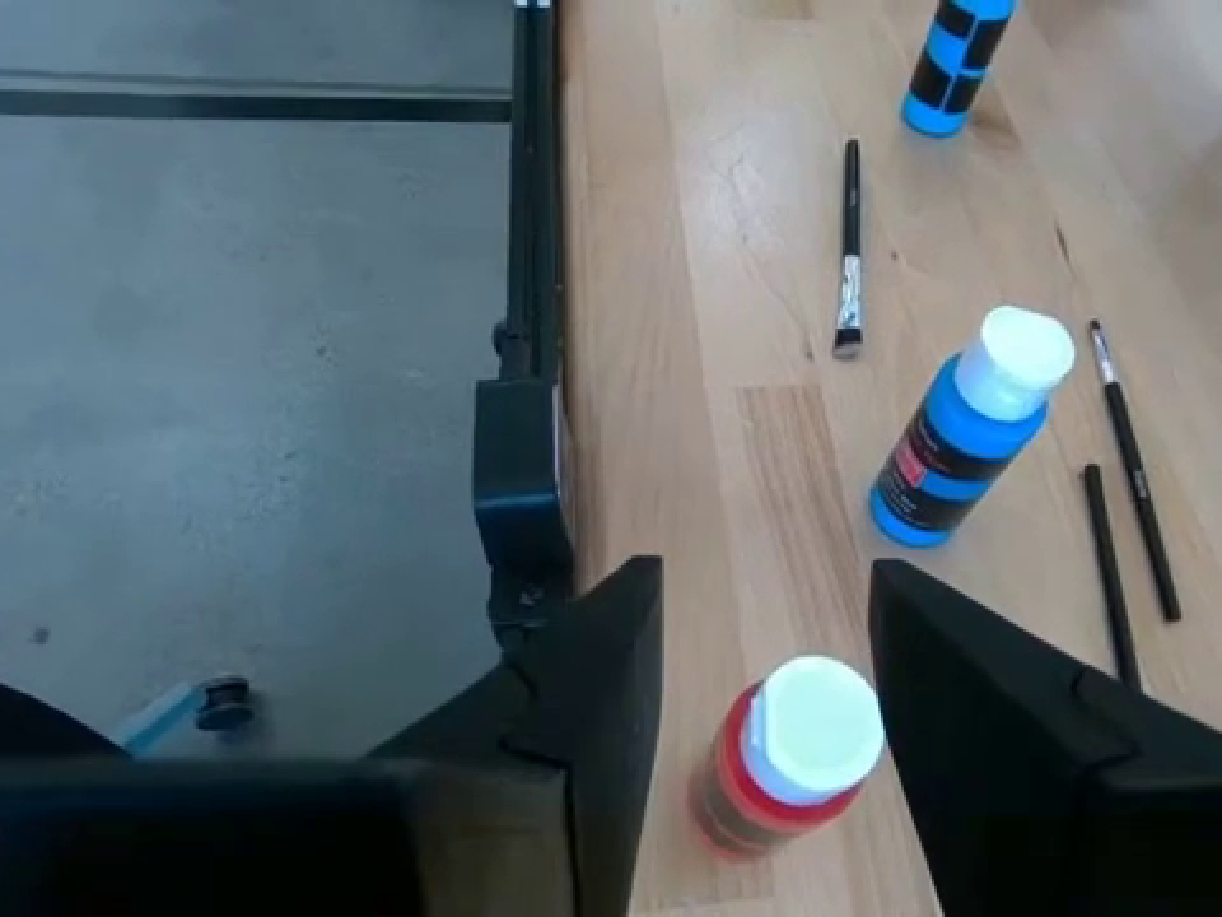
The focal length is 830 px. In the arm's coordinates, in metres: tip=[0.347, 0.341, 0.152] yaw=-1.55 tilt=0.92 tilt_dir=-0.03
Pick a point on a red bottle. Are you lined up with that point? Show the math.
Red bottle: at (793, 747)
Going straight down, the gripper lands at: (721, 750)
Offset right in the image: about 0.012 m
Offset up in the image: about -0.005 m
Image right, in the arm's axes = (cos(yaw), sin(yaw)) = (cos(-1.55), sin(-1.55)) = (0.021, -1.000)
Image up, in the arm's axes = (-sin(yaw), cos(yaw)) = (1.000, 0.021)
Move = offset right * image right + offset up * image up = 0.012 * (0.021, -1.000) + (-0.005) * (1.000, 0.021) = (-0.005, -0.012) m
Goal = tip + move = (0.347, 0.341) + (-0.005, -0.012) = (0.342, 0.329) m
Distance to move = sqrt((-0.005)^2 + (-0.012)^2) = 0.013 m
Lined up (within 0.02 m)? 0.013 < 0.02, so yes
